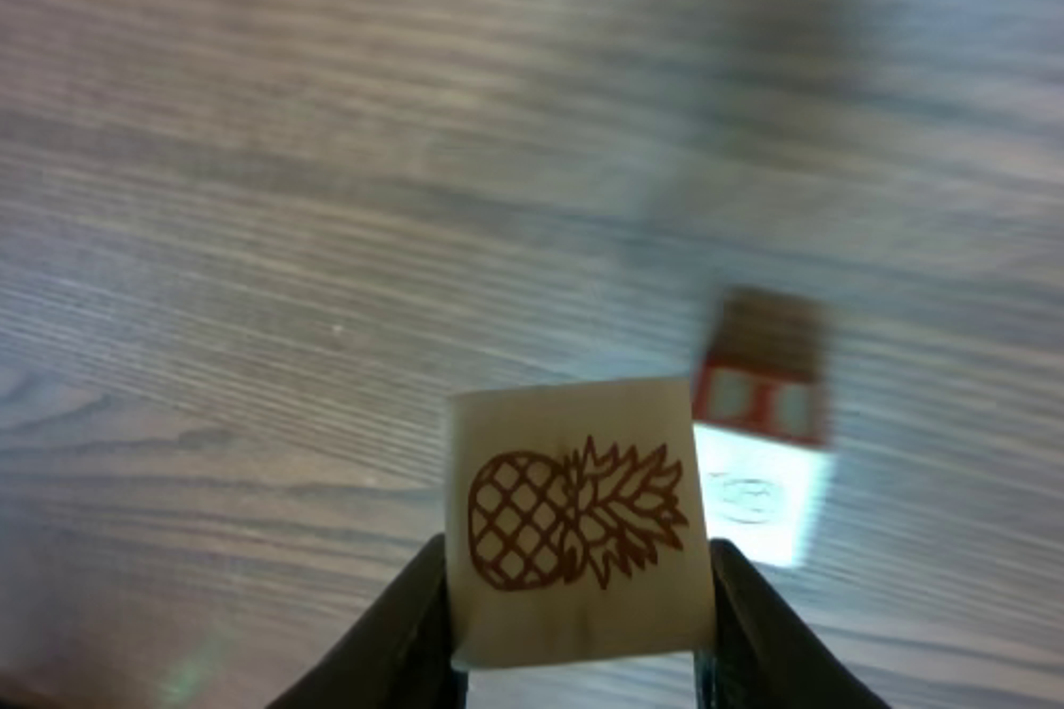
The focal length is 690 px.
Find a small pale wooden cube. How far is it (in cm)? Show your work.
Location: (575, 518)
Edges: (564, 385), (586, 659)
Span in the image = sqrt((586 - 564)^2 + (659 - 385)^2) = 275 px
Physical span: about 3.1 cm
Distance = focal length * physical span / span in the image = 690 * 3.1 / 275 = 7.8 cm
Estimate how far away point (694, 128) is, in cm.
14.5
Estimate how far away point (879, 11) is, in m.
0.128
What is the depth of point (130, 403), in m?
0.228
